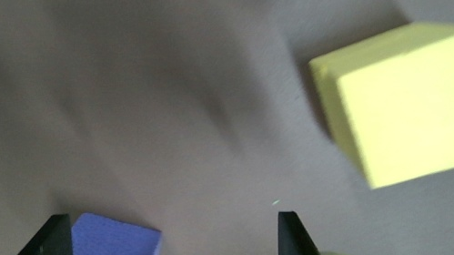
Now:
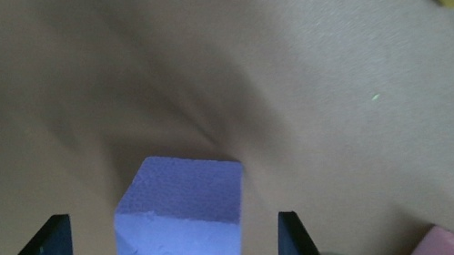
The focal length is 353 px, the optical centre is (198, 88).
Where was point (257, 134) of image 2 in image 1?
[178, 212]
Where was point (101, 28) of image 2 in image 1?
[64, 102]
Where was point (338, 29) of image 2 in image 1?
[254, 145]
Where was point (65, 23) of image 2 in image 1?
[34, 91]
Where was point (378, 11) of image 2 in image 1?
[287, 137]
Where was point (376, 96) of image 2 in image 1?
[276, 201]
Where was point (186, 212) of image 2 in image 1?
out of view
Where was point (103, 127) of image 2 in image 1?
[51, 180]
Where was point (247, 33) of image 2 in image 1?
[183, 132]
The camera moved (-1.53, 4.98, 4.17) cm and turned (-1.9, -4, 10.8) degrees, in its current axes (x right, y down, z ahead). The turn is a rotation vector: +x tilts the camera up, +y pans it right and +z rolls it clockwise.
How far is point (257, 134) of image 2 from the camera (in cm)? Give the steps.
In image 1: (178, 212)
Lens distortion: small
Without the rotation = (178, 212) rotated by (1.9, 4, -10.8) degrees = (225, 198)
Shift in y = 198 - 134 = 64 px
Pixels from centre = 198 - 88 = 110 px
Depth = (focal length * move down - pixels from centre * move ahead) / shift = (353 * 4.98 - 110 * 4.17) / 64 = (1757.94 - 458.7) / 64 = 1299.24 / 64 = 20.3 cm
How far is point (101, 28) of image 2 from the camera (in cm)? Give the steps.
In image 1: (64, 102)
Lens distortion: small
Without the rotation = (64, 102) rotated by (1.9, 4, -10.8) degrees = (95, 112)
Shift in y = 112 - 28 = 84 px
Pixels from centre = 112 - 88 = 24 px
Depth = (focal length * move down - pixels from centre * move ahead) / shift = (353 * 4.98 - 24 * 4.17) / 84 = (1757.94 - 100.08) / 84 = 1657.86 / 84 = 19.7 cm
